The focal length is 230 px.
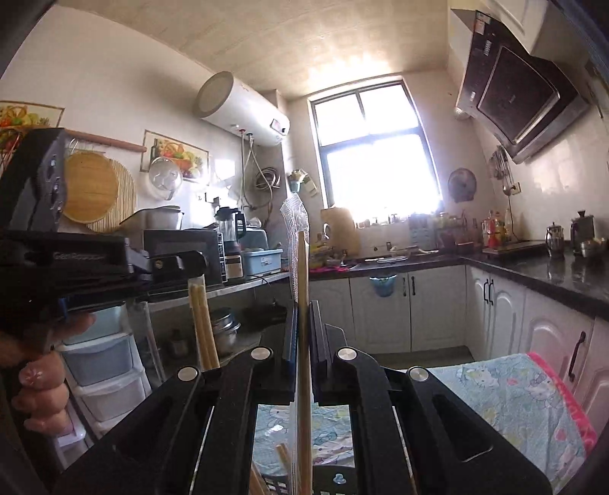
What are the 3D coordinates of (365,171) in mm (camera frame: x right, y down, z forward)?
(614, -760, 2118)

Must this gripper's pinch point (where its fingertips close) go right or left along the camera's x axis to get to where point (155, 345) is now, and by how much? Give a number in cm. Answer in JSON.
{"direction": "left", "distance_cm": 54.3}

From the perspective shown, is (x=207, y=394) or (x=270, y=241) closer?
(x=207, y=394)

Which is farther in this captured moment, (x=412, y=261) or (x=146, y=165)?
(x=412, y=261)

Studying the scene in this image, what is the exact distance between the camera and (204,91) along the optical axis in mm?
1335

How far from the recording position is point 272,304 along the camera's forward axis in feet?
5.795

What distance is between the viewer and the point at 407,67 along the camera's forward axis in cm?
171.8

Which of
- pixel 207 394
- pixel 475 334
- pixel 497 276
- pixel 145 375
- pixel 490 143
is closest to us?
pixel 207 394

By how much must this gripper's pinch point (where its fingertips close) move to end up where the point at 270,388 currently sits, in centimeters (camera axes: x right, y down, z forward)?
(-1.1, 0.8, -6.4)

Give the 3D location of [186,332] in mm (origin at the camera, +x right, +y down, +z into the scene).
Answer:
(-615, 436, 1074)

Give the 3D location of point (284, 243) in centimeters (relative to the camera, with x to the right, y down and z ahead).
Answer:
(-15.2, -6.0, 202.1)

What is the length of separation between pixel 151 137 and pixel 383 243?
197.3 cm

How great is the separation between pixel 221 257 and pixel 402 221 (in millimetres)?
1545

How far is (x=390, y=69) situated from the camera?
179.8 centimetres

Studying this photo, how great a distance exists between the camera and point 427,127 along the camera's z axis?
5.805 ft

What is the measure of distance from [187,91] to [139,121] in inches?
22.72

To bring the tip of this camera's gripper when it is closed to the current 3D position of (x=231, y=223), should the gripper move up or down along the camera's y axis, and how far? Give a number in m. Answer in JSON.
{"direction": "up", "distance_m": 0.189}

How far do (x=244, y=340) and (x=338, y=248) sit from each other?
116.0 centimetres

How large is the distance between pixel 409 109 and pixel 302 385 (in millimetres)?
2602

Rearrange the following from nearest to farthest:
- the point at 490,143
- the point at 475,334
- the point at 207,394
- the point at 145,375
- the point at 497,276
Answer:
the point at 207,394 → the point at 145,375 → the point at 497,276 → the point at 475,334 → the point at 490,143

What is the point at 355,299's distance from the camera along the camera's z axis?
154.6 cm

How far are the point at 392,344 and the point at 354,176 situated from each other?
5.103 ft

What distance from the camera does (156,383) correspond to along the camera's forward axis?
70.7 centimetres

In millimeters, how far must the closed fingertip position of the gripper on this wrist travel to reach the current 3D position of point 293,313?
23

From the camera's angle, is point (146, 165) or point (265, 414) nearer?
point (265, 414)

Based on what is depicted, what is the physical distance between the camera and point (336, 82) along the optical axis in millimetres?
2054

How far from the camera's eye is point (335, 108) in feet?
7.433
